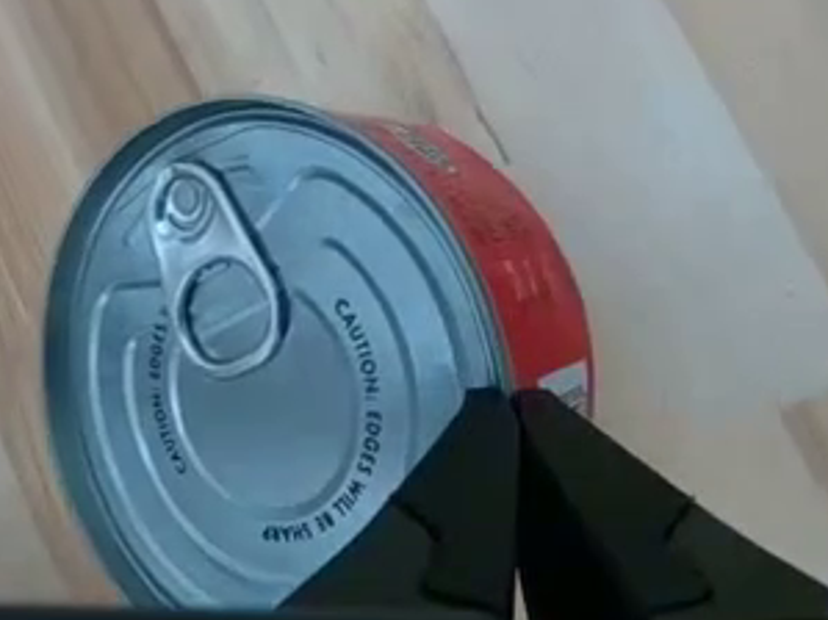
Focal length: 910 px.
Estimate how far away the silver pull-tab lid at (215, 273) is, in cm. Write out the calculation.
Physical size ≈ 3.2 cm
Endpoints: (176, 165), (250, 368)
Size in the image = sqrt((250 - 176)^2 + (368 - 165)^2) = 216 px
Distance = focal length * physical size / size in the image = 910 * 3.2 / 216 = 13.5 cm
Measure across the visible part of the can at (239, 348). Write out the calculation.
Physical size ≈ 8.5 cm
Endpoints: (55, 465), (507, 180)
Size in the image = sqrt((507 - 55)^2 + (465 - 180)^2) = 534 px
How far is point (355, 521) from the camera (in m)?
0.124
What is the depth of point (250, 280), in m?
0.130
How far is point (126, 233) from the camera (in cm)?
13.9
